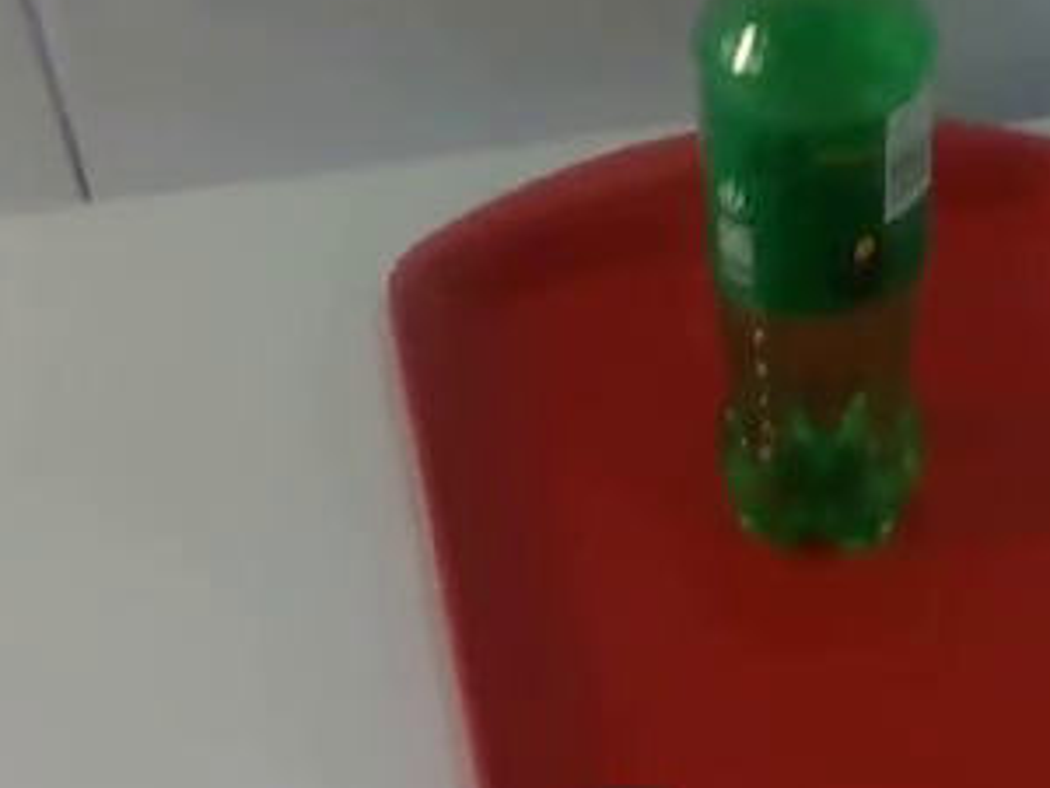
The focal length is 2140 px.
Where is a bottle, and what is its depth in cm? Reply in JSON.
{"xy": [820, 43], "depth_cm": 51.3}
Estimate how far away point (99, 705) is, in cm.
58.3
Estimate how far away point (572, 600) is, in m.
0.607
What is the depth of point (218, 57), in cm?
74.2
